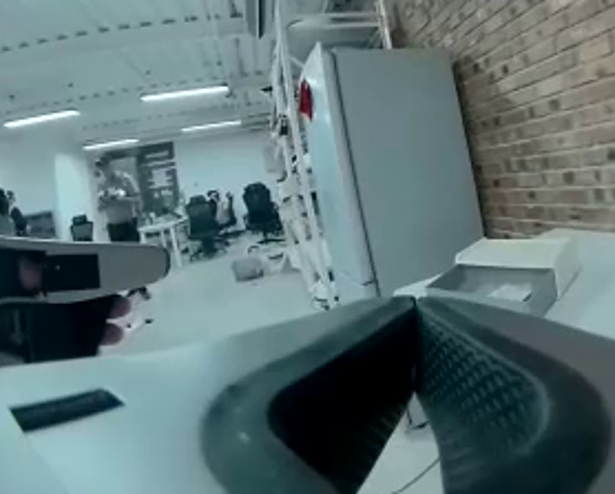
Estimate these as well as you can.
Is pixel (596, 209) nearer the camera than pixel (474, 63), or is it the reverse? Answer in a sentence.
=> That would be pixel (596, 209).
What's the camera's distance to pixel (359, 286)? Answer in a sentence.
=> I'd say 1.21 meters.
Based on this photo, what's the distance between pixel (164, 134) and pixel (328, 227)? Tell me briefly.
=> 3.95 meters or so.
